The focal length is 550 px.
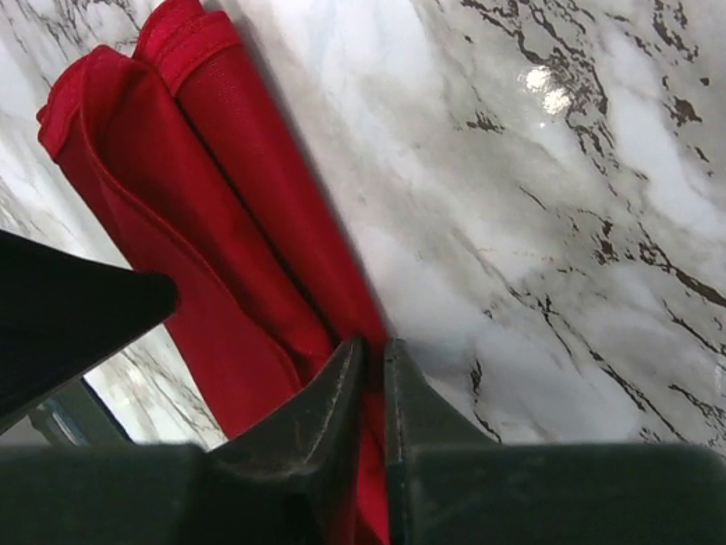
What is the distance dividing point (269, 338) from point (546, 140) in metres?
0.094

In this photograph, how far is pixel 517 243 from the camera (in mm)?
115

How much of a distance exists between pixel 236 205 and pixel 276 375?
0.052 m

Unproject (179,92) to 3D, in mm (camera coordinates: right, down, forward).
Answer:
(-46, -45, 140)

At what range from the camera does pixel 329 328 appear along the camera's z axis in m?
0.156

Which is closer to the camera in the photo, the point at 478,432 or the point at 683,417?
the point at 478,432

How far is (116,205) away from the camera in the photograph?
6.16 inches

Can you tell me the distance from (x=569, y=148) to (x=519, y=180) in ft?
0.040

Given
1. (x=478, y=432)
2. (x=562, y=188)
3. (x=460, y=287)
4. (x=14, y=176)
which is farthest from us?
(x=14, y=176)

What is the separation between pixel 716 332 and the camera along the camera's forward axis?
0.320 ft

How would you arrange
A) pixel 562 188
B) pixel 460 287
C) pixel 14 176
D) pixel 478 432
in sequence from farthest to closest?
pixel 14 176
pixel 460 287
pixel 562 188
pixel 478 432

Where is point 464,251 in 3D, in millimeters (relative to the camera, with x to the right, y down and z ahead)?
(23, -5, 125)

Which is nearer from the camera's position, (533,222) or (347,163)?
(533,222)

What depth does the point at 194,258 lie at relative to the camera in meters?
0.156

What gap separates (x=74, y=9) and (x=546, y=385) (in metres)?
0.178

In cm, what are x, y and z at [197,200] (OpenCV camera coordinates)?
(-4.4, -1.9, 14.9)

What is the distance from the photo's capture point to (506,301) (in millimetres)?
123

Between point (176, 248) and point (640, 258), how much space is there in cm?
12.0

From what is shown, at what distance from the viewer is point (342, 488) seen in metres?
0.088

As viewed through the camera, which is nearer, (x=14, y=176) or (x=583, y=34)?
(x=583, y=34)

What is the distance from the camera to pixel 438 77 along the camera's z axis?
111mm

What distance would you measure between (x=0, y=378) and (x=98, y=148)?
62mm

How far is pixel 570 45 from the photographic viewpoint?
93mm
